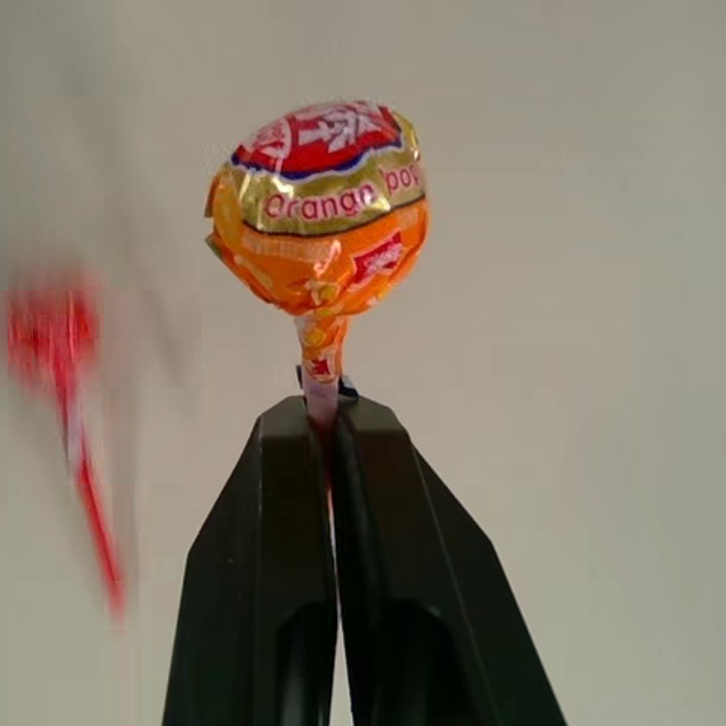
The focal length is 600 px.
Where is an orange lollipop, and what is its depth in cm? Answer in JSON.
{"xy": [316, 204], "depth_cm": 8.2}
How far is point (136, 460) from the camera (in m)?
0.18
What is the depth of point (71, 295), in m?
0.18
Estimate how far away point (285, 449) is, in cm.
8.0
